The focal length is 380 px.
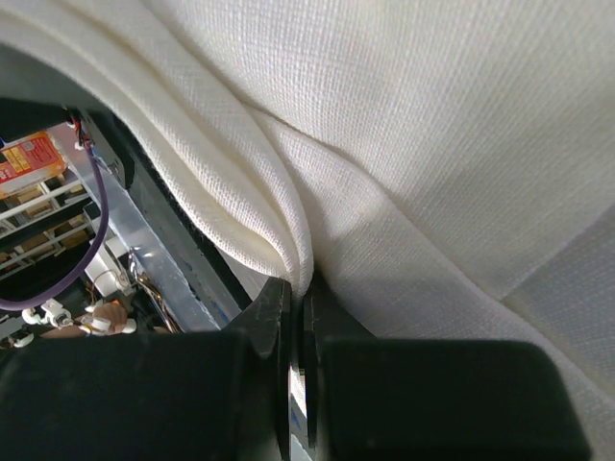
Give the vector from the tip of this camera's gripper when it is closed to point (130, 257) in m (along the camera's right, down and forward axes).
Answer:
(-0.293, 0.028, 0.469)

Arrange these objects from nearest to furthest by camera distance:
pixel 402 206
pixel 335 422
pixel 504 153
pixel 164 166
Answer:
pixel 335 422 → pixel 504 153 → pixel 402 206 → pixel 164 166

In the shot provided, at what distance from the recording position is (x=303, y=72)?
8.2 centimetres

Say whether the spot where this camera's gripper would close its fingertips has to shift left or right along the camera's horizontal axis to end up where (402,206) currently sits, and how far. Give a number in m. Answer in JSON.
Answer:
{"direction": "right", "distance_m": 0.024}

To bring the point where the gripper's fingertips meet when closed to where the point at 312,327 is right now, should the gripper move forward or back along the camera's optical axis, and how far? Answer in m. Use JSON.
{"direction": "back", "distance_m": 0.064}

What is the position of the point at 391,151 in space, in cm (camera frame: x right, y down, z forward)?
(1.8, -1.7, 8.0)

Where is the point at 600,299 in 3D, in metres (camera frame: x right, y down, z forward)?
(0.049, 0.012, 0.063)

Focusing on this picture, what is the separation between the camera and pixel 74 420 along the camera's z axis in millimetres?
30

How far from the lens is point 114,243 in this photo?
2.408 feet

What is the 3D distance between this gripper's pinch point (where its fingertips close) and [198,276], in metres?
0.206

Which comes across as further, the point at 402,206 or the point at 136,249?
the point at 136,249

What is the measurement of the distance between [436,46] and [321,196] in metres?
0.047

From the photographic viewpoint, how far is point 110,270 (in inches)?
33.21

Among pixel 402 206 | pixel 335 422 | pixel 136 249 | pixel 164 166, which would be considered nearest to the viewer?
pixel 335 422

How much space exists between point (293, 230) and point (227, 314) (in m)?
0.239

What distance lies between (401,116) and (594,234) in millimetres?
39

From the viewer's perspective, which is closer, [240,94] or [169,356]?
[169,356]

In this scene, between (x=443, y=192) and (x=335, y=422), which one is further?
(x=443, y=192)

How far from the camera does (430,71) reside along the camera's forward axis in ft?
0.213

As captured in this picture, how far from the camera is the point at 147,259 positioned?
0.542m

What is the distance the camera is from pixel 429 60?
0.210 ft

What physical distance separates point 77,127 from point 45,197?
260.3cm

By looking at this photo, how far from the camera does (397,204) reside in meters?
0.086

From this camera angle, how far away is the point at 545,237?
0.065 m

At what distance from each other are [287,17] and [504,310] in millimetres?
76

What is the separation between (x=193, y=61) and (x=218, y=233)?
0.049 meters

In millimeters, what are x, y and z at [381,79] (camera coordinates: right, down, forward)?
(14, -29, 73)
